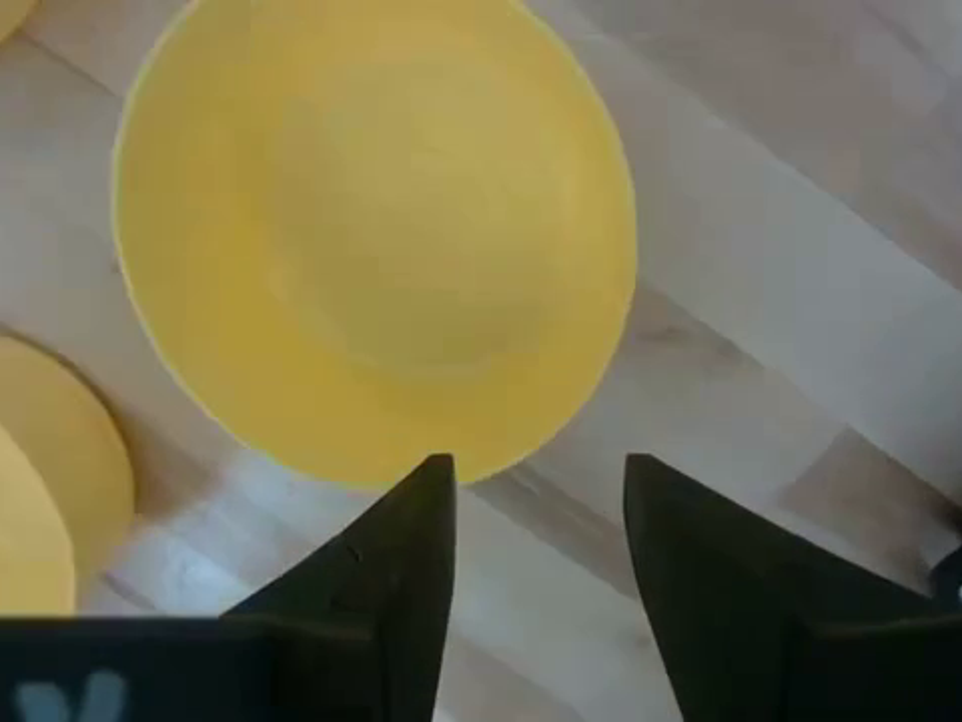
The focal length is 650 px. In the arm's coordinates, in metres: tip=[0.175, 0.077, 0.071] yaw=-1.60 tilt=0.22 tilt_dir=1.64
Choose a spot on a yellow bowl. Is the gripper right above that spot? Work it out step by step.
Yellow bowl: at (375, 207)
Going straight down, the gripper lands at: (566, 365)
Offset right in the image ≈ -0.059 m
Offset up in the image ≈ 0.030 m
Image right, in the arm's axes = (cos(yaw), sin(yaw)) = (cos(-1.60), sin(-1.60)) = (-0.029, -1.000)
Image up, in the arm's axes = (-sin(yaw), cos(yaw)) = (1.000, -0.029)
Move = offset right × image right + offset up × image up = -0.059 × (-0.029, -1.000) + 0.030 × (1.000, -0.029) = (0.032, 0.058) m
Target = tip + move = (0.175, 0.077) + (0.032, 0.058) = (0.207, 0.135) m
Distance to move = √(0.032² + 0.058²) = 0.066 m
Lined up (within 0.02 m)? 0.066 ≥ 0.02, so no
